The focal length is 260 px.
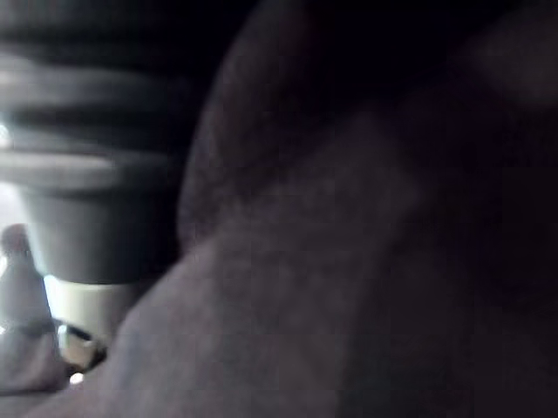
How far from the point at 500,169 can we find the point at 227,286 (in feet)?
0.126

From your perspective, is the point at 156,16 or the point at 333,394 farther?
the point at 156,16

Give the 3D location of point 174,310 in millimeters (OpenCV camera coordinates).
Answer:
(-14, 13, 38)

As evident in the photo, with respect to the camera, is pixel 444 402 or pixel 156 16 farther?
pixel 156 16

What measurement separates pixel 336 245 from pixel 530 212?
0.075 ft

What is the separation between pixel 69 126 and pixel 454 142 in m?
0.058

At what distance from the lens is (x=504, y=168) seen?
34 mm

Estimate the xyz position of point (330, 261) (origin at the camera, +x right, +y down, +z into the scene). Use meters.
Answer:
(0.007, 0.005, 0.031)

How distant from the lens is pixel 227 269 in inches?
1.47

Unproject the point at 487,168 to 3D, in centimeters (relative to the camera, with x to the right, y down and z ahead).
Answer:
(2.8, -0.7, 3.4)

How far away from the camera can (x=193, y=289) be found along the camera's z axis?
0.038m

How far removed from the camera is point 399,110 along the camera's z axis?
40mm

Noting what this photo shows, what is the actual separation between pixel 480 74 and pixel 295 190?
3.2cm

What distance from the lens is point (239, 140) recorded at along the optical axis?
4.5cm

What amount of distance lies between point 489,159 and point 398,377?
2.9cm

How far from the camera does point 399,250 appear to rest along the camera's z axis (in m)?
0.033

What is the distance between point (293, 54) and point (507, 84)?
31mm

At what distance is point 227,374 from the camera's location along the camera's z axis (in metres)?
0.029

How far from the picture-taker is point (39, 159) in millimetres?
44

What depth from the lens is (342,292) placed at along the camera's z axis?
29 millimetres
